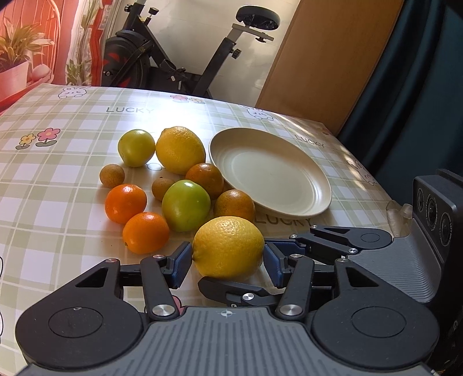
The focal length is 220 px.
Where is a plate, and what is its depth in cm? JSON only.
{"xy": [268, 171], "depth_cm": 33.0}
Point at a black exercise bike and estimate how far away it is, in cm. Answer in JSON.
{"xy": [159, 51], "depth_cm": 91.1}
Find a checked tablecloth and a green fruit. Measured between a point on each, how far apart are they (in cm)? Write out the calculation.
Checked tablecloth: at (72, 173), depth ≈ 21.4 cm
Green fruit: at (185, 204), depth ≈ 18.9 cm
Offset in the image plane ≈ 15.5 cm
Depth offset = 21.4 - 18.9 = 2.5 cm
Total distance = √(offset in the image plane² + depth offset²) = √(15.5² + 2.5²) = 15.7 cm
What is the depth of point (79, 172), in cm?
21.8
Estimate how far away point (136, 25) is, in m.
0.82
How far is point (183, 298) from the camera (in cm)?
16.4
